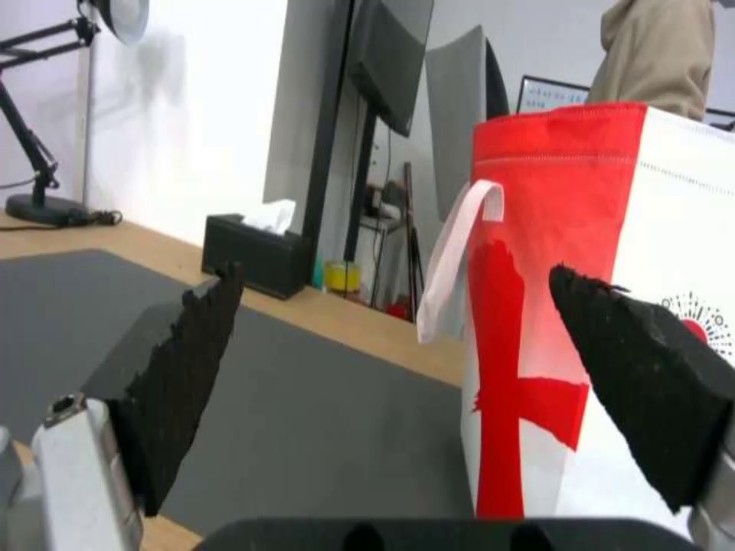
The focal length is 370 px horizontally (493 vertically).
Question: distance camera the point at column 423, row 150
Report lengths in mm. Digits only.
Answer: 3089

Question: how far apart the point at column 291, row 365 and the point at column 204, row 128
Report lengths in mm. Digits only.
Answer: 666

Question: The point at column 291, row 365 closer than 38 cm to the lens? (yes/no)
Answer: no

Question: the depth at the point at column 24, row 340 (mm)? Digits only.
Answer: 461

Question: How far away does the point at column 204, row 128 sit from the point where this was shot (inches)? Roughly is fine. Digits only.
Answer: 40

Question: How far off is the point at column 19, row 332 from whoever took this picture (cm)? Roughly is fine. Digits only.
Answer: 47

